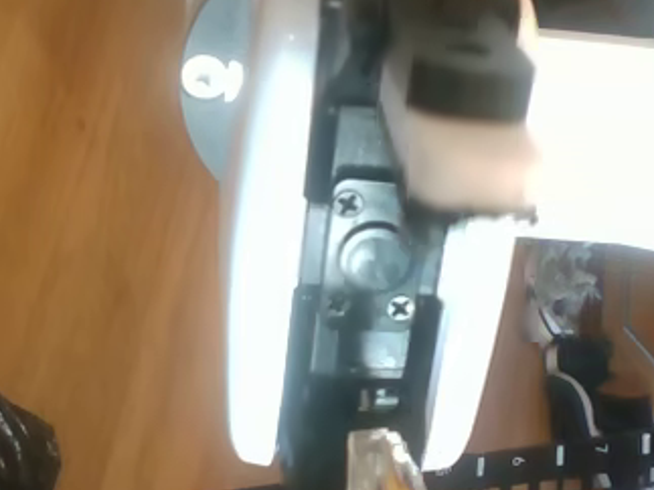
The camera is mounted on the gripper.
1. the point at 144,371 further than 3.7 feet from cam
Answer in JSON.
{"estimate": true}
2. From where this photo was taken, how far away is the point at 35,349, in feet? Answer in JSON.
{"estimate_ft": 6.2}
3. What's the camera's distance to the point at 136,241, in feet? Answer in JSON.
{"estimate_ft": 6.9}
